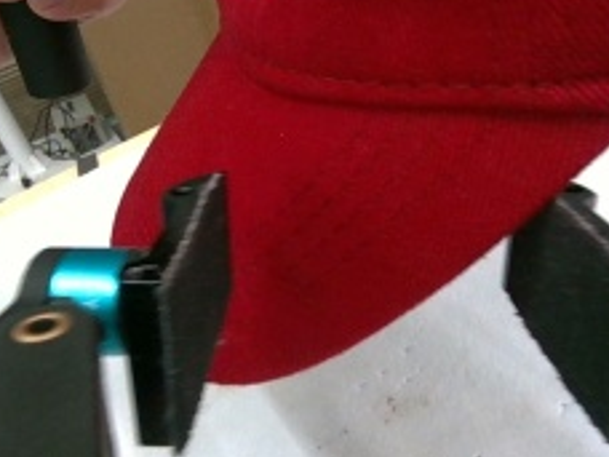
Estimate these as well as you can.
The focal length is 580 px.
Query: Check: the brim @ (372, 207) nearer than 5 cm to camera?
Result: no
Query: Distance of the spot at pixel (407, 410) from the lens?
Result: 23.3 cm
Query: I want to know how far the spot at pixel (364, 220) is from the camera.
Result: 11.2 cm
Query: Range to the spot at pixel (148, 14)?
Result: 182.0 cm
